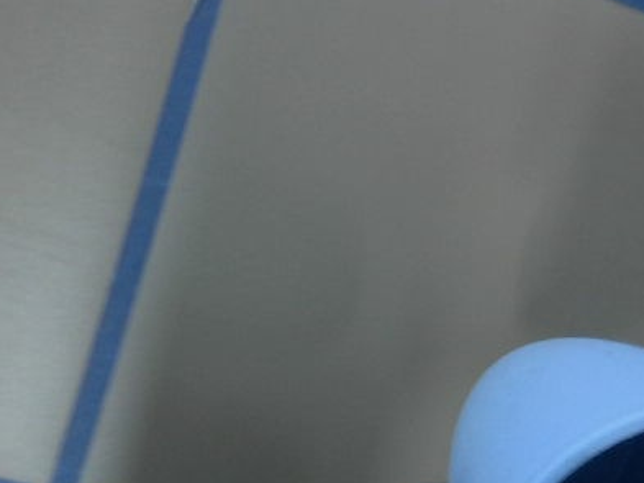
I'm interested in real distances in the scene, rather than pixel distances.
(1) Quick check: how far is pixel <213, 316> from pixel <608, 40>? Answer in a sentence.
Solution: It's about 181 mm.
(2) Estimate how far from the lens pixel <608, 40> is. Tell me briefly.
Solution: Roughly 281 mm.
(3) Less than 100 mm between the lens and pixel <141, 352>? Return a boolean.
Solution: False
(4) Estimate the real-world distance between pixel <154, 424> and pixel <261, 61>. Answer in a sentence.
Solution: I'd say 138 mm.
(5) Say the depth of pixel <261, 61>. Tell me briefly.
Solution: Maybe 279 mm.
(6) What's the depth of pixel <444, 341> in this frame? Tell me briefly.
Solution: Around 285 mm.
(7) Is pixel <154, 424> less than 490 mm out from the lens? Return a boolean.
Solution: True
